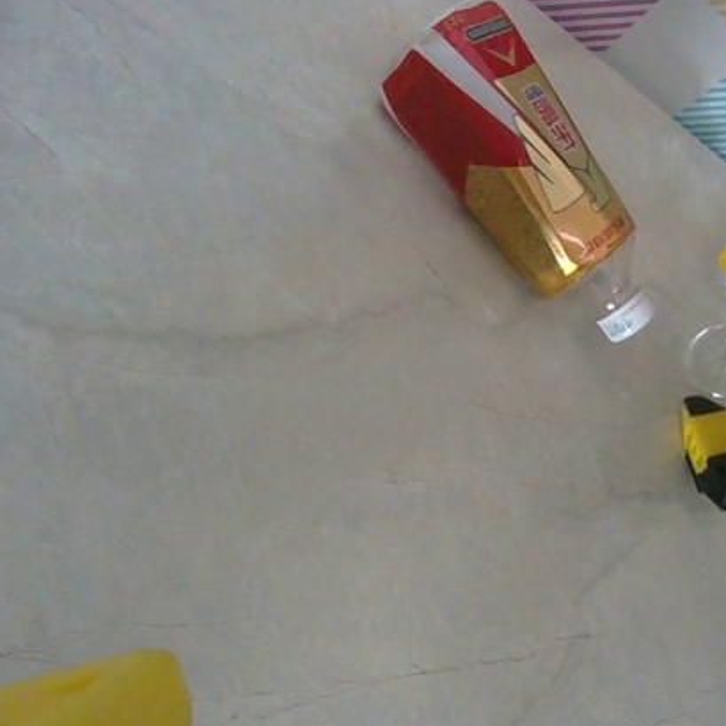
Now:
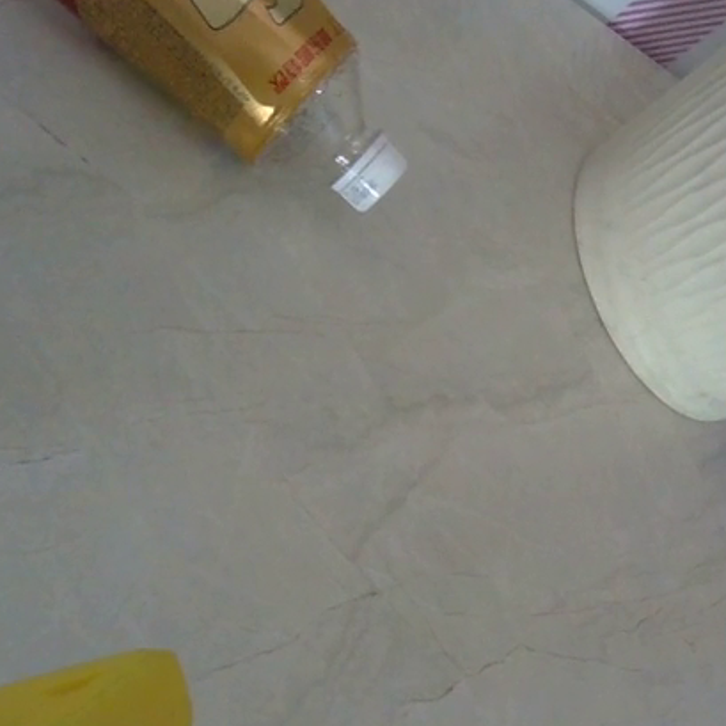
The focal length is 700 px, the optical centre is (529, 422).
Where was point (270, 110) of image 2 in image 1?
[575, 267]
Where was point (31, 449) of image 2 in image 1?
[397, 474]
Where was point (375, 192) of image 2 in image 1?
[629, 330]
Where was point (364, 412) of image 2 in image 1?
[594, 493]
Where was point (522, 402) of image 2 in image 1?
[705, 509]
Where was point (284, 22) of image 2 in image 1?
[599, 210]
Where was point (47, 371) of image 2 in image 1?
[411, 423]
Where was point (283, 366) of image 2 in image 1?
[545, 447]
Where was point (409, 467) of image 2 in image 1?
[620, 543]
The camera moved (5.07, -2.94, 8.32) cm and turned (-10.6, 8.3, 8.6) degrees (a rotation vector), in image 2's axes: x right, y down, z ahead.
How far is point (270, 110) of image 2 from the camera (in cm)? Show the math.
In image 1: (575, 267)
Lens distortion: small
Without the rotation = (575, 267) rotated by (10.6, -8.3, -8.6) degrees = (438, 125)
Disparity in x = 438 − 270 = 168 px
Pixels from centre = 438 − 529 = -91 px
Depth = (focal length × move right − pixels from centre × move ahead) / disparity = (700 × 5.07 − (-91) × 8.32) / 168 = (3549 − (-757.12)) / 168 = 4306.12 / 168 = 25.6 cm
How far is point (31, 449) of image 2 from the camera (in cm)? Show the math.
In image 1: (397, 474)
Lens distortion: too large to triangulate
Estimated depth ≈ 21.0 cm
